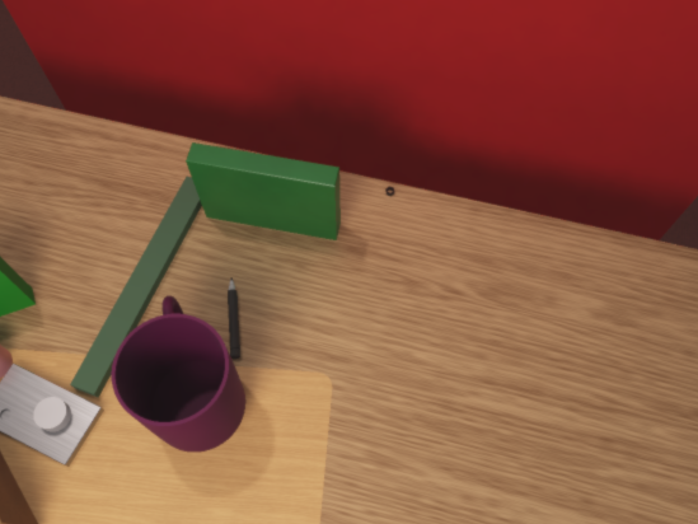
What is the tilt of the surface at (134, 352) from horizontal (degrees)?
~90°
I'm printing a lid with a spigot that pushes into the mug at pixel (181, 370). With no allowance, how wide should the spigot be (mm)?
~91mm
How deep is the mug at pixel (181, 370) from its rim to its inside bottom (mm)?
~116mm
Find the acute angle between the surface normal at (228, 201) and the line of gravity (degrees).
~90°
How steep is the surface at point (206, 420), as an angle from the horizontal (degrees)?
~90°
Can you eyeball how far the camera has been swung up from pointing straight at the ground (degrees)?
~26°
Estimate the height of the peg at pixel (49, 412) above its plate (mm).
~14mm
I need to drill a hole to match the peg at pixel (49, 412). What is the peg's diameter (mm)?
~31mm
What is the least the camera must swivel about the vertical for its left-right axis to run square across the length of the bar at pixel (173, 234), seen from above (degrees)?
~21°
